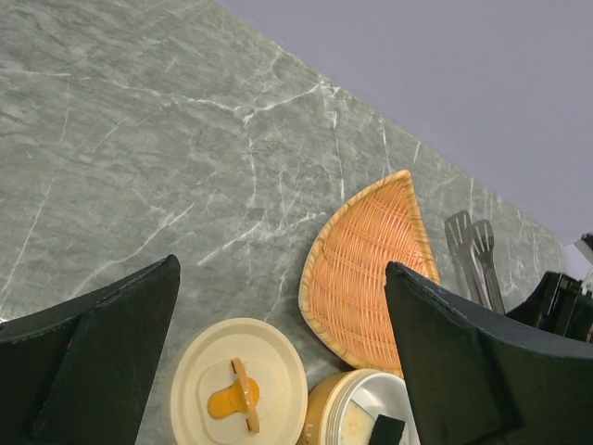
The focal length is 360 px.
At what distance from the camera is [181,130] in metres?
0.353

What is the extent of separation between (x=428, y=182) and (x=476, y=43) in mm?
205

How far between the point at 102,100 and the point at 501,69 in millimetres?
505

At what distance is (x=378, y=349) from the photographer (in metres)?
0.373

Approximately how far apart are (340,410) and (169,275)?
0.206 m

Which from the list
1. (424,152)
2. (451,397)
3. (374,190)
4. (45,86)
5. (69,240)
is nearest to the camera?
(451,397)

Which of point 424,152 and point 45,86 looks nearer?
point 45,86

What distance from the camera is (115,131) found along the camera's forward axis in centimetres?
31.4

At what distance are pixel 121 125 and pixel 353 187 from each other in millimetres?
278

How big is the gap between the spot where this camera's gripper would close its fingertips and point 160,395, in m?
0.177

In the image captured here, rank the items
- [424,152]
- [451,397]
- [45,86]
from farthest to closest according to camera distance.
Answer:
1. [424,152]
2. [45,86]
3. [451,397]

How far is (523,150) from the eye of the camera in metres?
0.625

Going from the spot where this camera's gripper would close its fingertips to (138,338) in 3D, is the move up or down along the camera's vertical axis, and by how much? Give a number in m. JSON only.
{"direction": "down", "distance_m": 0.018}

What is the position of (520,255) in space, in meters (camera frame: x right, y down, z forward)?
(0.426, 0.058, 0.680)

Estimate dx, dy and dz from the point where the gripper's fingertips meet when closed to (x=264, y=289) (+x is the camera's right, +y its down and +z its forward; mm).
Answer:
(-23, 43, 190)

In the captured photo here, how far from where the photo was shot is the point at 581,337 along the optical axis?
36.5 cm

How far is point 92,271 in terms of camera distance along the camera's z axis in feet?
0.864

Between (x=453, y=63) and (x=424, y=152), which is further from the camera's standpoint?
(x=424, y=152)

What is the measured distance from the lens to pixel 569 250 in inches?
33.08

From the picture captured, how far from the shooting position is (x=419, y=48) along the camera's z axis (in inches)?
19.18

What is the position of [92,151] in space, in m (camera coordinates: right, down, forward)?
(-0.167, -0.060, 0.296)

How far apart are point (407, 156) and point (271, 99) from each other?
0.250 meters

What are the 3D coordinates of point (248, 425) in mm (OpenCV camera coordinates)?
(-34, 149, 267)

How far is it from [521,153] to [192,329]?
62.4cm

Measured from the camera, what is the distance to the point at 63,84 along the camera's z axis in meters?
0.302

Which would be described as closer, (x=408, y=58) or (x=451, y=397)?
(x=451, y=397)

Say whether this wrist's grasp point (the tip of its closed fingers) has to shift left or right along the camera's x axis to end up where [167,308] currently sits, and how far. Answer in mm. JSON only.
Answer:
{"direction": "left", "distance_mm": 43}
